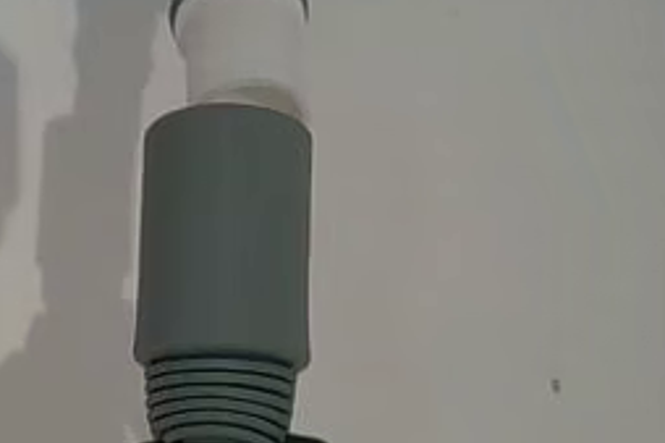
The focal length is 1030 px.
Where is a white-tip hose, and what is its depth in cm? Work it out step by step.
Pixel: (242, 24)
Edges: (179, 45), (302, 45)
Size in the image = 302 − 179 = 123 px
Actual size ≈ 2.2 cm
Distance = focal length × actual size / size in the image = 1030 × 2.2 / 123 = 18.4 cm
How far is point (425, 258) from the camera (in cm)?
39.6
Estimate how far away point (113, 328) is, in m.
0.320
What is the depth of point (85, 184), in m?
0.330
